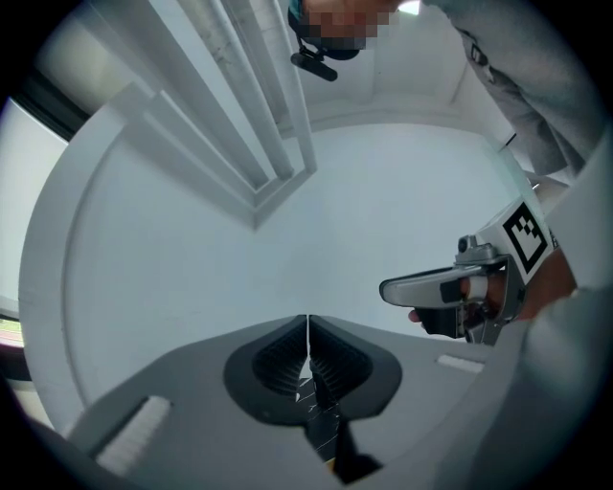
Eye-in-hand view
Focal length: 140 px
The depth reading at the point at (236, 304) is 68.1 cm.
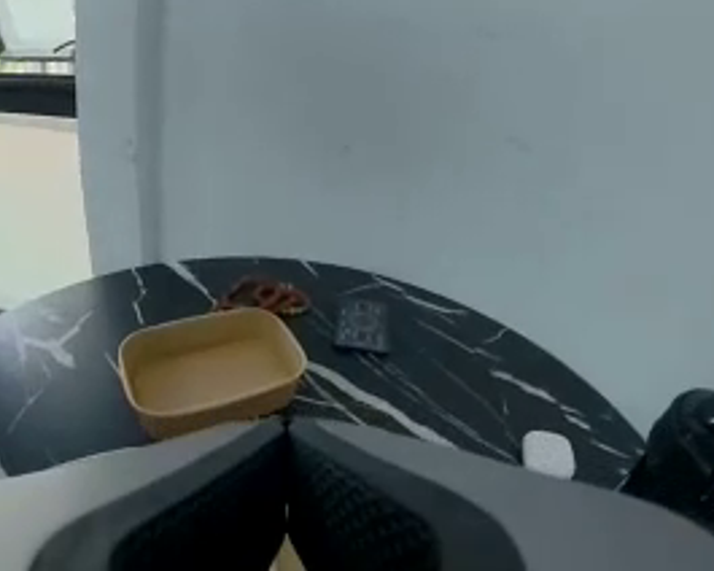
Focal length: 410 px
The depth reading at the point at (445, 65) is 48.7 cm.
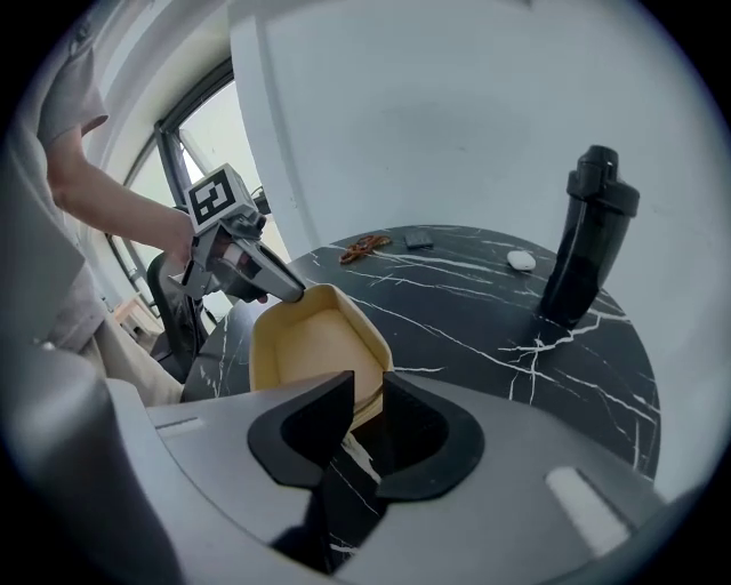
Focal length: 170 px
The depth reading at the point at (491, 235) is 39.8 cm.
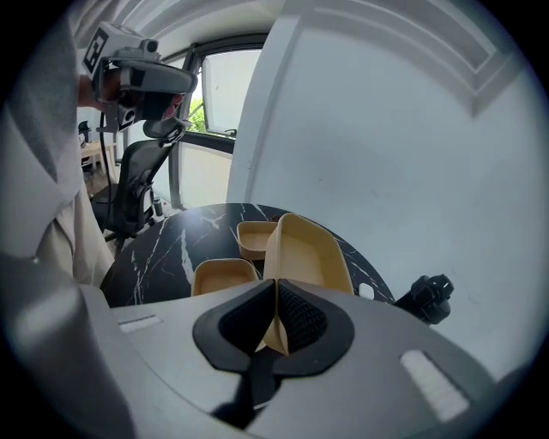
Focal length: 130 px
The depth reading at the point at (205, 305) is 6.0 cm.
